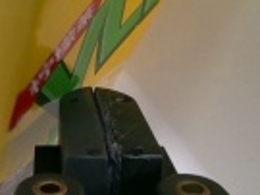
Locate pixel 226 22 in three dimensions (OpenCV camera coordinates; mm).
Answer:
(26, -21, 124)

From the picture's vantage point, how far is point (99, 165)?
0.246 feet

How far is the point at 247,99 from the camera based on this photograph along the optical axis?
0.13m

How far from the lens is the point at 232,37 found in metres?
0.12

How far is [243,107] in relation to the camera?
0.13m

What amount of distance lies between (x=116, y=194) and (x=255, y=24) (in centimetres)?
6.5

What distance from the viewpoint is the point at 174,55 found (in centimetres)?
14.1

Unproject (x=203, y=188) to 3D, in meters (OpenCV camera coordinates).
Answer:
(0.012, 0.016, 0.074)

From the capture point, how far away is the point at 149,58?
0.15 metres

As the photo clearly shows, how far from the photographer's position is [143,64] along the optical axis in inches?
6.00

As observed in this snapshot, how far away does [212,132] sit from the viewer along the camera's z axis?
0.14 metres

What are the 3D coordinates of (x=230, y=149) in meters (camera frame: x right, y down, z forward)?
(0.031, 0.017, 0.140)

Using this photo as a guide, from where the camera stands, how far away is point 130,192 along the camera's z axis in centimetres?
7.8
